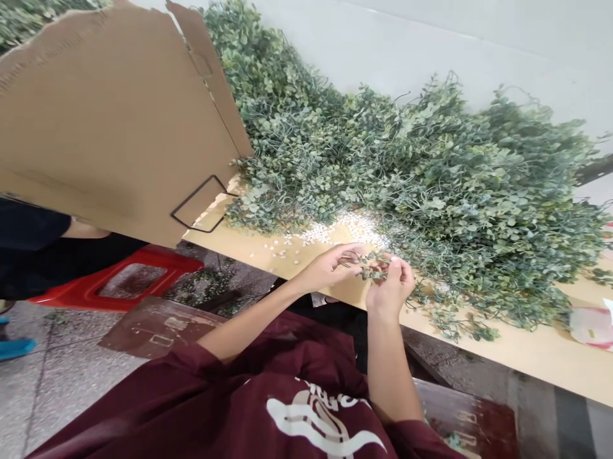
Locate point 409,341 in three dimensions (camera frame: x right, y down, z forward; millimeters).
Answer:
(569, 810, 1037)

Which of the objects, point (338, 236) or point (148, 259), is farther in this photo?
point (148, 259)

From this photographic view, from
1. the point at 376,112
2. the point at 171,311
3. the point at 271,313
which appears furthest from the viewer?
the point at 171,311

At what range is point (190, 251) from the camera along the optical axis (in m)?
1.296

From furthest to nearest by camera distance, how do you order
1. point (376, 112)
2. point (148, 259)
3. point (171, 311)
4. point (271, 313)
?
point (148, 259)
point (171, 311)
point (376, 112)
point (271, 313)

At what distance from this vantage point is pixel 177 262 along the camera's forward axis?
3.630 feet

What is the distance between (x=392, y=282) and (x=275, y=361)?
0.981 ft

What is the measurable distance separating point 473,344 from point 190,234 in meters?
0.684

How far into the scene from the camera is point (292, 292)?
1.134ft

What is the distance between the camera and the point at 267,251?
0.471 m

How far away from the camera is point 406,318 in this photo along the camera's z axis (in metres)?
0.396

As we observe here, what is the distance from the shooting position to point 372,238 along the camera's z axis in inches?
19.05

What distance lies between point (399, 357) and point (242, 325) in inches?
10.27

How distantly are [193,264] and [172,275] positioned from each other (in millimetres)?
145

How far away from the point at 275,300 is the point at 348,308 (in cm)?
29.1

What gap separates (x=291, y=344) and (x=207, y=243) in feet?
1.141

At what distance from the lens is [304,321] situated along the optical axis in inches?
20.02

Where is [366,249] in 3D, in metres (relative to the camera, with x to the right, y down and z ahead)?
(0.147, 0.063, 0.476)

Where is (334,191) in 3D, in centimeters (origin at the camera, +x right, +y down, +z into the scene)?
(7.6, -12.9, 51.4)

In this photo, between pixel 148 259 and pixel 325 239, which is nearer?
pixel 325 239

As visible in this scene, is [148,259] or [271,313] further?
[148,259]

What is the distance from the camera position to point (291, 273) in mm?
441

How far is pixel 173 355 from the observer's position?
32.6 centimetres
